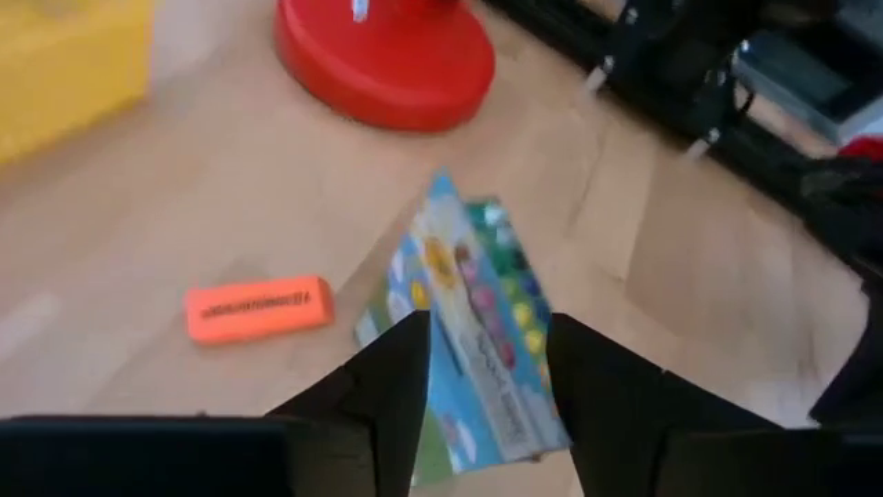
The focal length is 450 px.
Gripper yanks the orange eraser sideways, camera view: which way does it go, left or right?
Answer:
right
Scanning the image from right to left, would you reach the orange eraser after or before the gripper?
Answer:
after
